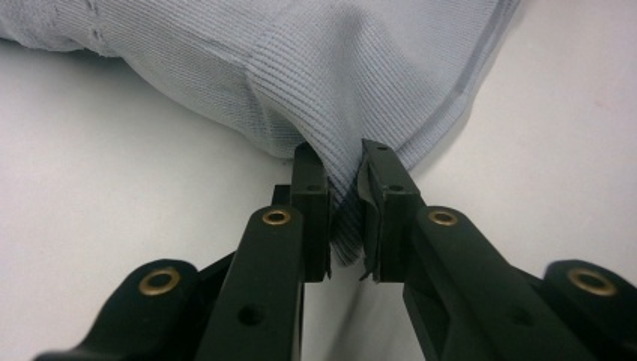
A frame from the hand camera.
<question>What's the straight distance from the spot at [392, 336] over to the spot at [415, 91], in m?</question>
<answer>0.081</answer>
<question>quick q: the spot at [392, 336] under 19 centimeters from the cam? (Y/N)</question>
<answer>Y</answer>
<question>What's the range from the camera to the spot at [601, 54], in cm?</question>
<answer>14.1</answer>
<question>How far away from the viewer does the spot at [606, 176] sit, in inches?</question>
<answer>4.5</answer>
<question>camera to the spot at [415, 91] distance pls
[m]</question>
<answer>0.114</answer>
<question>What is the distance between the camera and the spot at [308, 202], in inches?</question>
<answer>3.1</answer>
